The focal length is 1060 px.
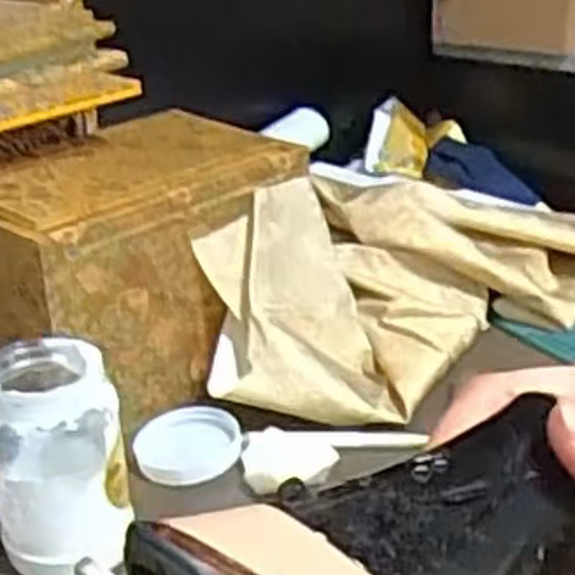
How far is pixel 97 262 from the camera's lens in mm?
668

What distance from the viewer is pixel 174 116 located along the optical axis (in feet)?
2.746

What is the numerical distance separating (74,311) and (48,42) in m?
0.200

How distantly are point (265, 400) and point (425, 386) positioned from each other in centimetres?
11.7

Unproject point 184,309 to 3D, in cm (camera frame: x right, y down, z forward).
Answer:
(-7.2, 1.6, 74.2)

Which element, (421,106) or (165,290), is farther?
(421,106)

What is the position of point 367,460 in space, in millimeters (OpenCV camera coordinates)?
(53, 115, 698)

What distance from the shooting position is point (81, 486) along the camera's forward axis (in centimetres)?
57.0

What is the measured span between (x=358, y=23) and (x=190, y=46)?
215mm

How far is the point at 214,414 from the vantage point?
723mm

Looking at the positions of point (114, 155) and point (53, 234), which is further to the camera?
point (114, 155)

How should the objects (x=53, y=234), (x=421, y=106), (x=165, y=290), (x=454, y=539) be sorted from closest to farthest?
(x=454, y=539) → (x=53, y=234) → (x=165, y=290) → (x=421, y=106)

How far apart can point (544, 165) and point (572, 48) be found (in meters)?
0.184

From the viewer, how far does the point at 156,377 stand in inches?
29.13

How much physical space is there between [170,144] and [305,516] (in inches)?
23.32

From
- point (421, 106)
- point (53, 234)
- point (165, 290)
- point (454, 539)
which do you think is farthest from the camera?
point (421, 106)

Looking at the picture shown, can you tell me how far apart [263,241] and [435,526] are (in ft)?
1.699

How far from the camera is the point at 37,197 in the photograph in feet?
2.252

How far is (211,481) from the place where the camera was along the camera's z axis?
0.672 meters

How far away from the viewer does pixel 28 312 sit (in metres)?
0.680

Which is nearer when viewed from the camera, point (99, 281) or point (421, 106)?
point (99, 281)

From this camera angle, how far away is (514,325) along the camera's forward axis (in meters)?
0.863

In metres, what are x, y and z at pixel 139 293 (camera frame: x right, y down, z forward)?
(-0.099, 0.005, 0.706)
